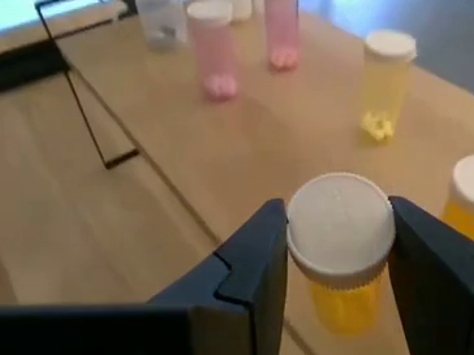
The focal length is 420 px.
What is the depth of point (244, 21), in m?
0.38
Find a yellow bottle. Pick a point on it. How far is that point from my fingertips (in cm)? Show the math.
Where the fingertips would meet: pixel (339, 216), depth ≈ 10.9 cm
Yellow bottle: pixel (390, 44), depth ≈ 21.7 cm
Ahead = object depth - fingertip depth = 21.7 - 10.9 = 10.8 cm
Right of the fingertips ≈ 3.7 cm
Down from the fingertips ≈ -7.0 cm
Straight-line distance = sqrt(ahead^2 + right^2 + down^2) = sqrt(10.8^2 + 3.7^2 + (-7.0)^2) = 13.4 cm
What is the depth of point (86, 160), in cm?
45.8
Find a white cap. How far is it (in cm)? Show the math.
Pixel: (340, 216)
Opposite edges: (340, 173), (340, 288)
Size in the image = 288 - 173 = 115 px
Actual size ≈ 2.6 cm
Distance from the camera = focal length * actual size / size in the image = 420 * 2.6 / 115 = 9.5 cm
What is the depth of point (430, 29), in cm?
245.2
